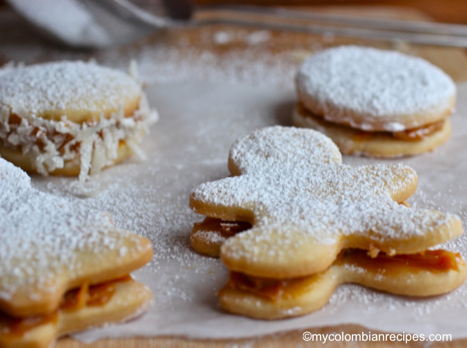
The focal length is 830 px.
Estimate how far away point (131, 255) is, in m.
0.21
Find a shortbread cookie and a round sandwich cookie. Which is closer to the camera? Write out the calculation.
Shortbread cookie: at (318, 215), depth ≈ 21.8 cm
Round sandwich cookie: at (374, 101), depth ≈ 28.5 cm
Comparison: 21.8 < 28.5
Closer: shortbread cookie
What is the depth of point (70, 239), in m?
0.21
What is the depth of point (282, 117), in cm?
32.5
